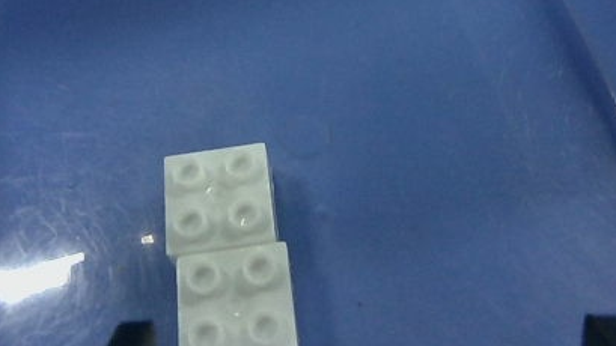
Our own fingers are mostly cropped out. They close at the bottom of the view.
The left/right gap between the gripper fingers and the white blocks at 223,261 measures 3.7 centimeters to the left.
For the fingertips to be even with the white blocks at 223,261, the arm must advance 4.0 centimeters.
